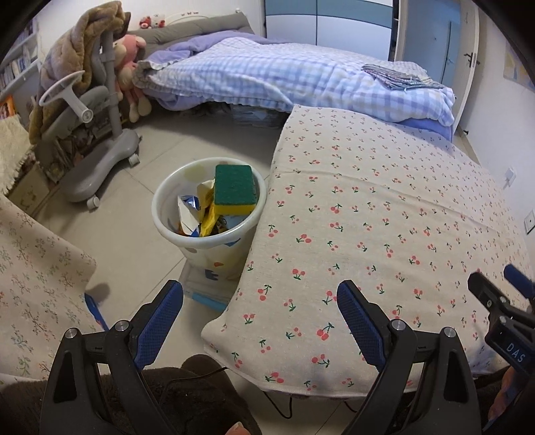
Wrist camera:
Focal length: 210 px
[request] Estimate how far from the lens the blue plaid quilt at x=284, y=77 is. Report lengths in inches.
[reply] 21.9 in or so.
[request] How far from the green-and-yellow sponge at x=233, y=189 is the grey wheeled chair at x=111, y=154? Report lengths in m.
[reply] roughly 0.955 m
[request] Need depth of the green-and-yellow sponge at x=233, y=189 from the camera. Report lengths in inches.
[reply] That's 11.4 in.
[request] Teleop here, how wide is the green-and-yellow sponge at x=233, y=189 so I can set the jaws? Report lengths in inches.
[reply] About 2.4 in.
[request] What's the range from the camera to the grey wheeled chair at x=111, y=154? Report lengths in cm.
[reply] I'd say 81.1 cm.
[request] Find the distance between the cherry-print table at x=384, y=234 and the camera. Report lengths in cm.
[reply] Approximately 23.1 cm.
